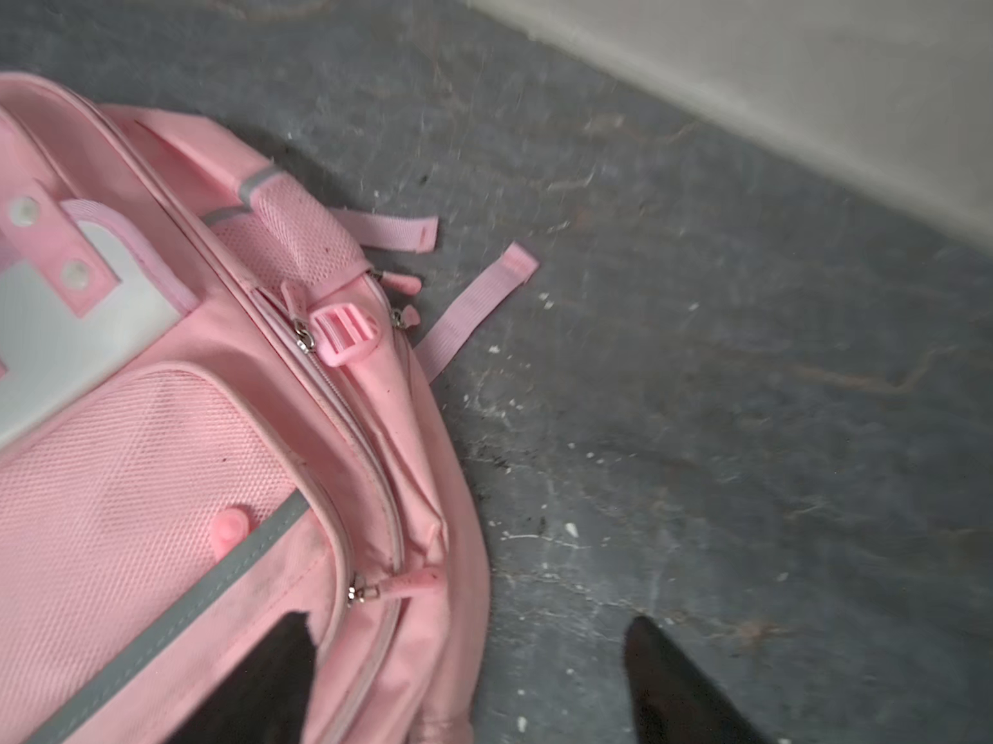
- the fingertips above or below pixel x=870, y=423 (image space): below
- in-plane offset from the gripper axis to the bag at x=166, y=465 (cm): left by 13.1 and down by 2.7
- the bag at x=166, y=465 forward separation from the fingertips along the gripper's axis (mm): 95
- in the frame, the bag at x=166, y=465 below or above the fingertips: above
